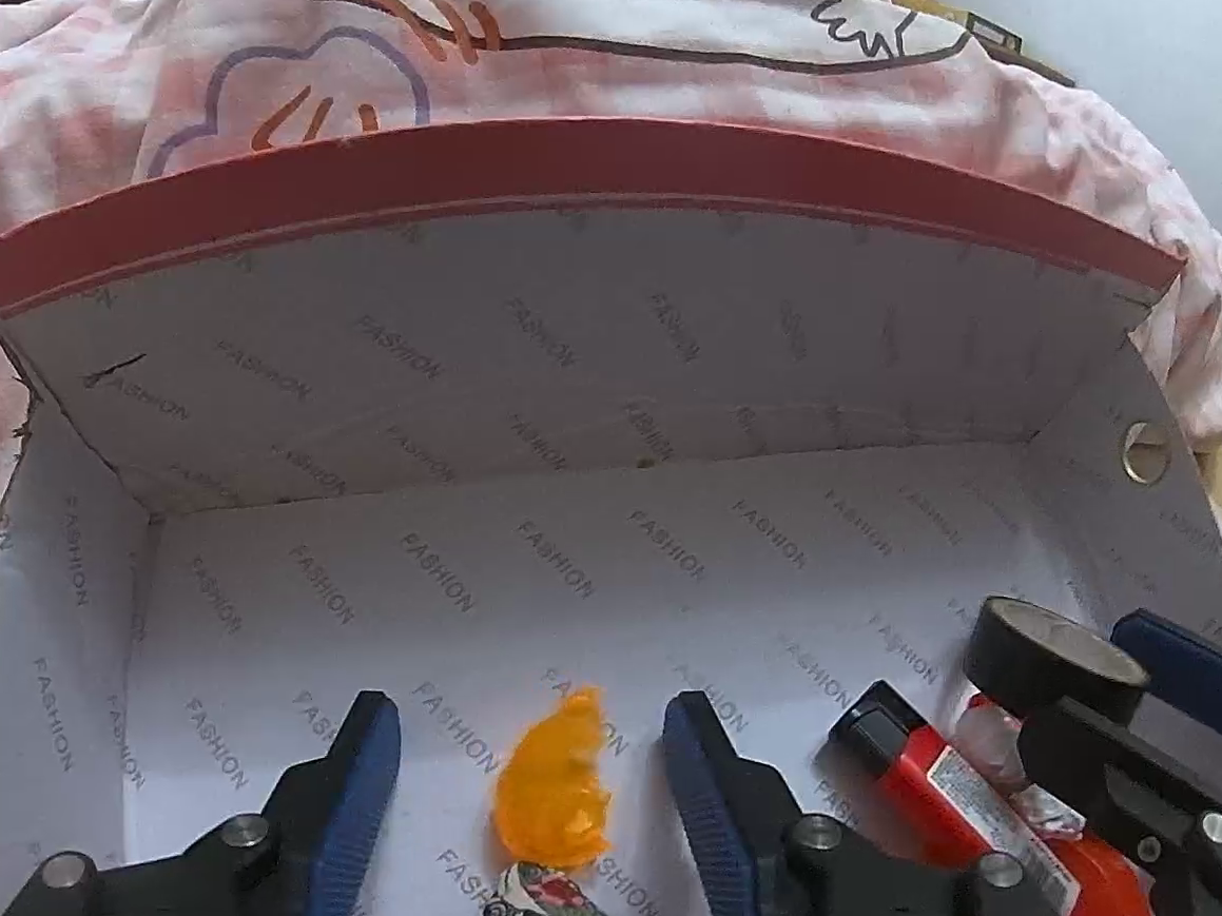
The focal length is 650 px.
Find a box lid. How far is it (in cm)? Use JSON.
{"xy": [558, 180], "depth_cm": 8.5}
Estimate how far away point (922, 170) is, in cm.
8.3
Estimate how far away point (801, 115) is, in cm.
12.7
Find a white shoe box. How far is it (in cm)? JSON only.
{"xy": [263, 570], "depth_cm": 14.0}
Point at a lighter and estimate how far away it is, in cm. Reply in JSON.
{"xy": [937, 781], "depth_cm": 10.4}
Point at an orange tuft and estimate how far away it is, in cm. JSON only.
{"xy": [553, 792], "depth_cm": 10.7}
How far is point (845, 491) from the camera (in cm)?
15.5
